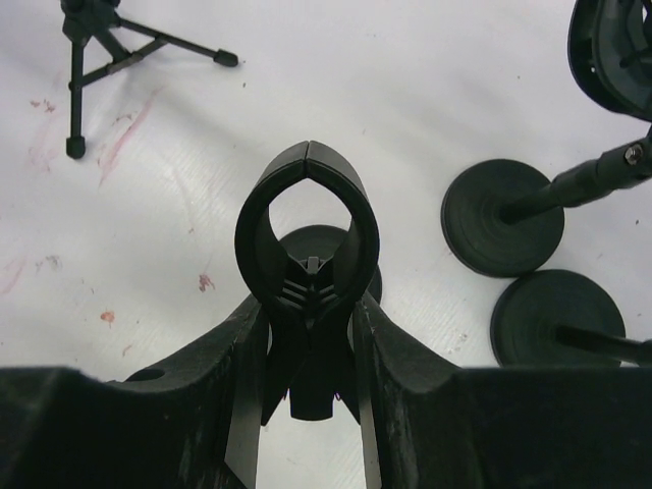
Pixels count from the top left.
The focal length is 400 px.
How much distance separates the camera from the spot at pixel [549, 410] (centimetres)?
3.2 cm
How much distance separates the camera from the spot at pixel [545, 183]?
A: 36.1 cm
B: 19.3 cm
A
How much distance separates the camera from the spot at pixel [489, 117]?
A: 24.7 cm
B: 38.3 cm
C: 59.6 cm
B
